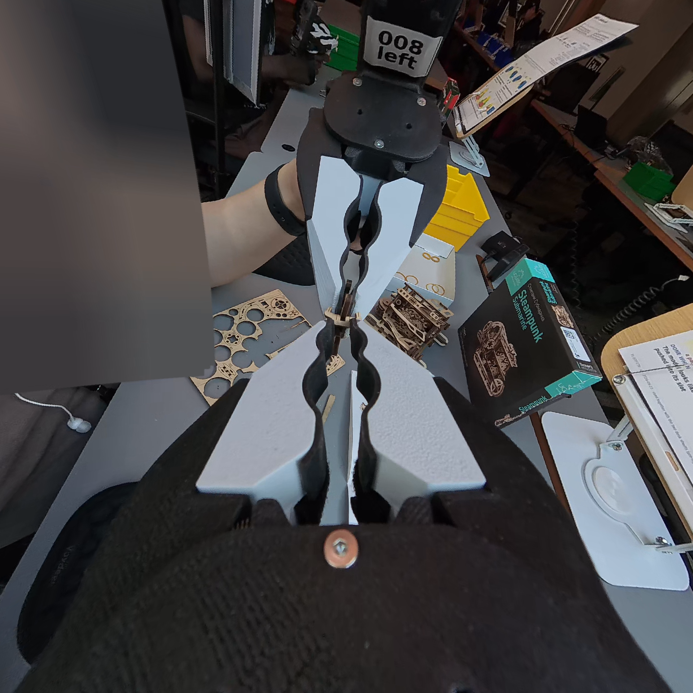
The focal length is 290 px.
Q: farther from camera: the grey table @ (157, 412) than the built wooden model @ (408, 318)? (Y/N)
A: N
Q: How much distance separates the camera from pixel (244, 194), in cm? Roughly is fine. Don't use digits.
A: Thirty-two centimetres
Q: Would you say pixel (680, 266) is behind pixel (470, 334), depth-wise, from the camera's view? (Y/N)
A: Y
Q: Give me the direct distance from the grey table @ (157, 412) to pixel (244, 194). In cm, please. Roughly is fine. Don't use digits.
A: Twenty-six centimetres
